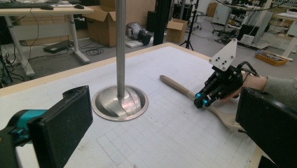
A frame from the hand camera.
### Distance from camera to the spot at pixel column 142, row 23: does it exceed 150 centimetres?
yes

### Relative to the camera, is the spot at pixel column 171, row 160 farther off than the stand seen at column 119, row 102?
no

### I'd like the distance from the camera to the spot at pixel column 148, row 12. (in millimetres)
It's about 3279 millimetres away.

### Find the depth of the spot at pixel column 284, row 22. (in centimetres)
About 364.5 centimetres from the camera.

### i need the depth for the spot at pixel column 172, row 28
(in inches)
Maybe 108.3 inches.

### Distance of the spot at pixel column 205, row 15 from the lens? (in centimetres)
That's 477.0 centimetres.

